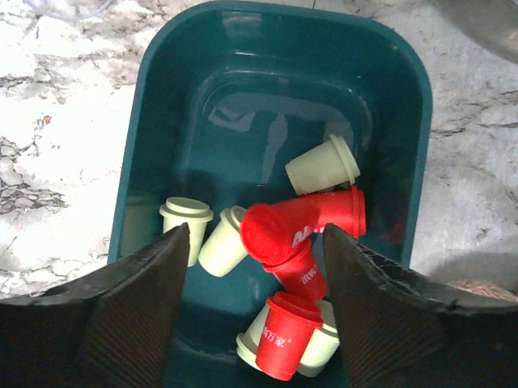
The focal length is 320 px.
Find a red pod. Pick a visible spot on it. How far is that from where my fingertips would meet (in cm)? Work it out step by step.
Where the fingertips would meet: at (248, 234), depth ≈ 14.9 cm
Red pod: at (294, 318), depth ≈ 18.0 cm
Ahead = object depth - fingertip depth = 18.0 - 14.9 = 3.1 cm
Right of the fingertips ≈ 2.5 cm
Down from the fingertips ≈ 5.2 cm
Total distance = sqrt(ahead^2 + right^2 + down^2) = sqrt(3.1^2 + 2.5^2 + 5.2^2) = 6.5 cm
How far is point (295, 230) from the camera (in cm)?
18.4
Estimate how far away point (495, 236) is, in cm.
23.1
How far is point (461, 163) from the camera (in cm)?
23.2
